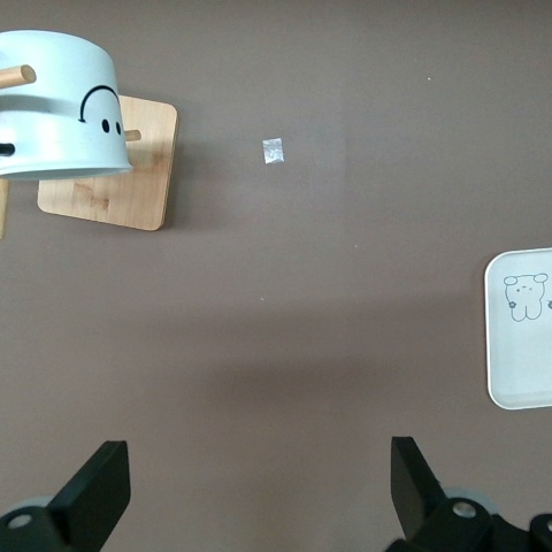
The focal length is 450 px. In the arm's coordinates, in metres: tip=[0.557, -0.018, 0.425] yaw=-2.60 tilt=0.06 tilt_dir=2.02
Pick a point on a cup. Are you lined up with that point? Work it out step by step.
Cup: pixel (55, 127)
Spot straight below the gripper: (285, 279)
Offset right in the image ≈ -0.140 m
Offset up in the image ≈ 0.145 m
Image right, in the arm's axes = (cos(yaw), sin(yaw)) = (cos(-2.60), sin(-2.60)) = (-0.857, -0.516)
Image up, in the arm's axes = (-sin(yaw), cos(yaw)) = (0.516, -0.857)
Move = offset right × image right + offset up × image up = -0.140 × (-0.857, -0.516) + 0.145 × (0.516, -0.857) = (0.195, -0.052) m
Target = tip + move = (0.557, -0.018) + (0.195, -0.052) = (0.752, -0.070) m
Length of the move = √(0.195² + (-0.052)²) = 0.202 m
Lined up (within 0.02 m)? 0.202 ≥ 0.02, so no
